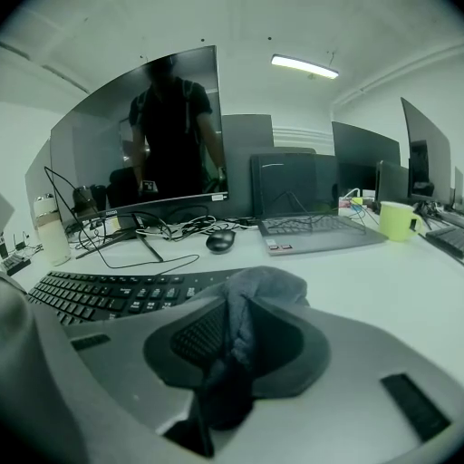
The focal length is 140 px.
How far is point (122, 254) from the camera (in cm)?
29.0
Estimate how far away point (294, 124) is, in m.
2.57
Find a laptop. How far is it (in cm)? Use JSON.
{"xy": [311, 231], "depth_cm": 32.1}
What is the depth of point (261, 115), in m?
0.53
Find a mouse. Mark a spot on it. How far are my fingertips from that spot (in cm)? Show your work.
Where the fingertips would meet: pixel (229, 293), depth: about 10.7 cm
Mouse: pixel (219, 240), depth: about 27.8 cm
Ahead = object depth - fingertip depth = 27.8 - 10.7 = 17.1 cm
Right of the fingertips: about -3.1 cm
Down from the fingertips: about -3.0 cm
Total distance = sqrt(ahead^2 + right^2 + down^2) = sqrt(17.1^2 + (-3.1)^2 + (-3.0)^2) = 17.6 cm
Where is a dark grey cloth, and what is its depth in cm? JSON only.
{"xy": [253, 294], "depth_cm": 10.5}
